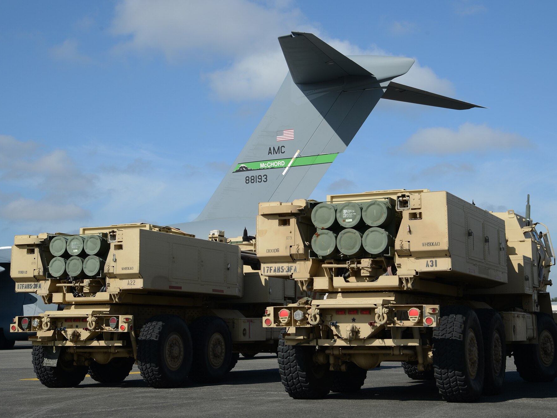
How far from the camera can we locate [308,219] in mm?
10510

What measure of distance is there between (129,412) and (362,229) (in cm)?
396

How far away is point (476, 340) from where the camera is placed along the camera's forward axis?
974cm

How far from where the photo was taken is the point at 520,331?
1187cm

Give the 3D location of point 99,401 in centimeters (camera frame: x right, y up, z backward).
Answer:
(-262, -283, -1041)

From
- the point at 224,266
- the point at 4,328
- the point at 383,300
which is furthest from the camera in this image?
the point at 4,328

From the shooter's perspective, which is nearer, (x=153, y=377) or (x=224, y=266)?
(x=153, y=377)

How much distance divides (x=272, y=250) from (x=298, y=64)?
8.44m

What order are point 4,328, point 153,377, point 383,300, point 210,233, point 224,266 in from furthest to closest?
1. point 4,328
2. point 210,233
3. point 224,266
4. point 153,377
5. point 383,300

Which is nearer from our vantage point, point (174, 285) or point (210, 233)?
point (174, 285)

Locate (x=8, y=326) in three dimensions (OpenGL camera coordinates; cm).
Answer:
(-1087, -473, -2861)

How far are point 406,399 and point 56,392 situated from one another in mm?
5883

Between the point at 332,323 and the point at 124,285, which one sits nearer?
the point at 332,323

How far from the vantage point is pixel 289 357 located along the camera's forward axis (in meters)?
9.97

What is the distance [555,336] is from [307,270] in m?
6.04

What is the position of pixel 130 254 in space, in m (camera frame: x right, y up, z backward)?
(-2.51, -0.77, -12.00)

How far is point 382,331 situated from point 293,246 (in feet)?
5.85

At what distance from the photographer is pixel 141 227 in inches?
528

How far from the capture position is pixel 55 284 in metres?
13.0

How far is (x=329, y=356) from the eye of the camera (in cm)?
997

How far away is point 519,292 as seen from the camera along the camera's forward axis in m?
12.6

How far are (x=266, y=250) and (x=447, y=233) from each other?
268cm

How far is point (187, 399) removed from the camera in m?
10.5
